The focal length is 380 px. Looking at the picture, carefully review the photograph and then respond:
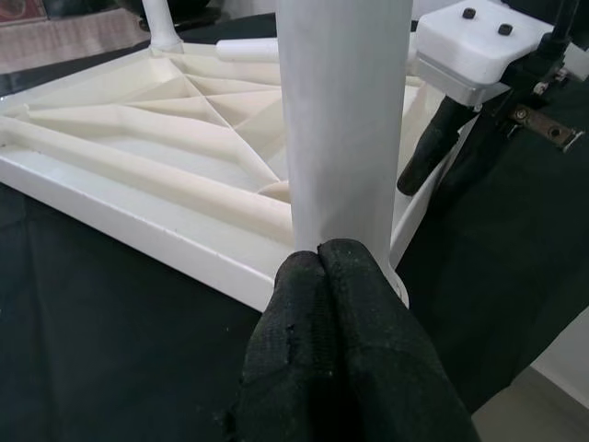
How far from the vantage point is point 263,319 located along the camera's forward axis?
72 mm

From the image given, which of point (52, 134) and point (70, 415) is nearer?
point (70, 415)

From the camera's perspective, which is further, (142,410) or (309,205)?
(142,410)

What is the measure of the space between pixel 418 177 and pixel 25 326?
247mm

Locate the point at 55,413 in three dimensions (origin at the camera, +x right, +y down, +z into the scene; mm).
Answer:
(-109, 89, 170)

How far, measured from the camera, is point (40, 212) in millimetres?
295

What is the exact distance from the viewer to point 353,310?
0.213ft

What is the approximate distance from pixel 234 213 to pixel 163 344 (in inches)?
3.33

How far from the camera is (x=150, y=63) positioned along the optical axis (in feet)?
1.502

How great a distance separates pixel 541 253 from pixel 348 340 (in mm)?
213

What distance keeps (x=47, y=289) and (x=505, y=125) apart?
284mm

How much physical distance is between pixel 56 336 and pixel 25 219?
134 millimetres

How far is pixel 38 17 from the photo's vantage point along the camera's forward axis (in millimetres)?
1103

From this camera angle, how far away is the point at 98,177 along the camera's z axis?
0.292 meters

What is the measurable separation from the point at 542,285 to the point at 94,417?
0.237 m

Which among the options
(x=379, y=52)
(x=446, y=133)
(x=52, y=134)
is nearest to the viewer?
(x=379, y=52)

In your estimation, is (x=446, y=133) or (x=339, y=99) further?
(x=446, y=133)

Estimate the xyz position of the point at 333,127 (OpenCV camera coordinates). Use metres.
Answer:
(0.010, -0.024, 0.100)

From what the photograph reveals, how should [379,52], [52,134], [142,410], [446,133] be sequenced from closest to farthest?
[379,52] < [142,410] < [446,133] < [52,134]

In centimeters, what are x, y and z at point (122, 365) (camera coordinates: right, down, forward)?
(-8.6, 7.2, 18.5)

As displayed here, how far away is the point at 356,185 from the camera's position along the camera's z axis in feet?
0.356

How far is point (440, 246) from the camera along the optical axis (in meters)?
0.233

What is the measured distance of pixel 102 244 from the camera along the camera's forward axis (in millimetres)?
258
